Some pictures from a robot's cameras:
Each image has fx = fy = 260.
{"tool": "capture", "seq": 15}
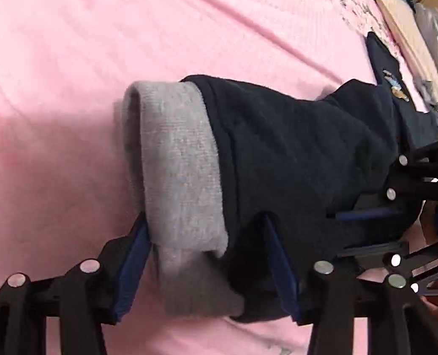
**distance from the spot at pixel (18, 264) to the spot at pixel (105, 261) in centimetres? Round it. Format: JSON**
{"result_cm": 7}

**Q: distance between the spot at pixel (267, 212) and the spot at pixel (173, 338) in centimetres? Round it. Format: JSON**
{"result_cm": 8}

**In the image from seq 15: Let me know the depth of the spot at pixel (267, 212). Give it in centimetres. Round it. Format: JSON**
{"result_cm": 12}

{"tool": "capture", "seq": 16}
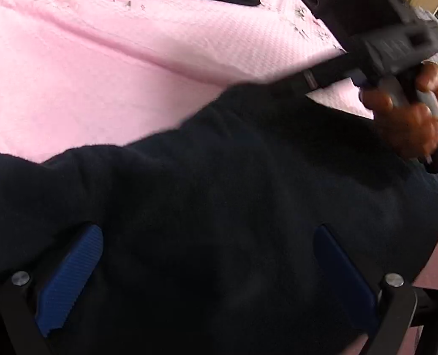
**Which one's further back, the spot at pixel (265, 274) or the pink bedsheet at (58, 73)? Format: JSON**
{"result": "pink bedsheet at (58, 73)"}

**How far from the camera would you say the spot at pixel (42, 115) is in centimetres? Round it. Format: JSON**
{"result_cm": 14}

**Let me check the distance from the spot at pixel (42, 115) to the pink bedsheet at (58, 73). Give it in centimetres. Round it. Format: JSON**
{"result_cm": 4}

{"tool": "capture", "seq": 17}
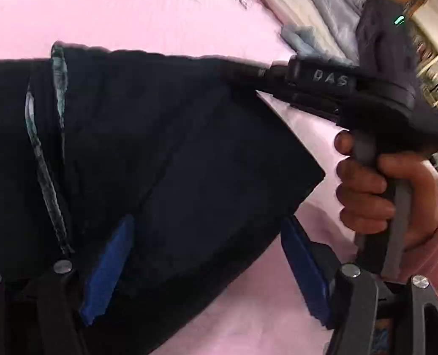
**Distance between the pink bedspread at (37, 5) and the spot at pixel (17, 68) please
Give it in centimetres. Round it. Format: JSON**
{"result_cm": 11}

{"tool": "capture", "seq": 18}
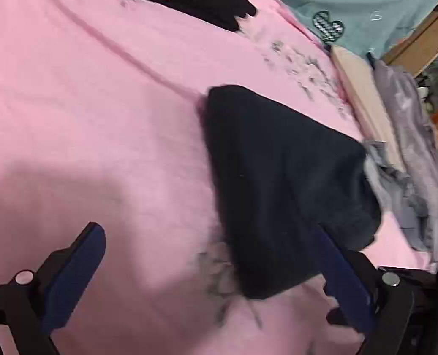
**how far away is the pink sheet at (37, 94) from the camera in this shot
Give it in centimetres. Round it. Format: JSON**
{"result_cm": 15}

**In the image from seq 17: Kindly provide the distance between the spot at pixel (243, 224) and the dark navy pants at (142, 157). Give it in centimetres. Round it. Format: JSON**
{"result_cm": 7}

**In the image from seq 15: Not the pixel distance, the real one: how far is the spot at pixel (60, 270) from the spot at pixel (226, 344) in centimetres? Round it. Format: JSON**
{"result_cm": 10}

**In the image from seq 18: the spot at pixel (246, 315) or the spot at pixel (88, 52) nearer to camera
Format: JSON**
{"result": "spot at pixel (246, 315)"}

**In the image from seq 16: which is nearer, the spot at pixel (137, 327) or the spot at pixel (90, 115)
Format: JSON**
{"result": "spot at pixel (137, 327)"}

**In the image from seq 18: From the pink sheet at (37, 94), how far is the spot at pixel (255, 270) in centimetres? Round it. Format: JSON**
{"result_cm": 20}

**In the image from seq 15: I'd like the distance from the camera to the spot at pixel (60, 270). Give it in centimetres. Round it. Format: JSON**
{"result_cm": 11}

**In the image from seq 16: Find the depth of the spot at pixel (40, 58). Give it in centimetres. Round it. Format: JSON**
{"result_cm": 15}

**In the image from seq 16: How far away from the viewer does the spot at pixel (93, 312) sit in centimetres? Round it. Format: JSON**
{"result_cm": 9}

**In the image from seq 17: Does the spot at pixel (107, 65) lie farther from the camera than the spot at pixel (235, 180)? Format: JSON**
{"result": false}

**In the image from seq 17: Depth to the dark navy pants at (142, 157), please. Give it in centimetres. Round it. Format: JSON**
{"result_cm": 13}

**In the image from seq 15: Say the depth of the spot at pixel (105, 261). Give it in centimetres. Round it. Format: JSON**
{"result_cm": 8}

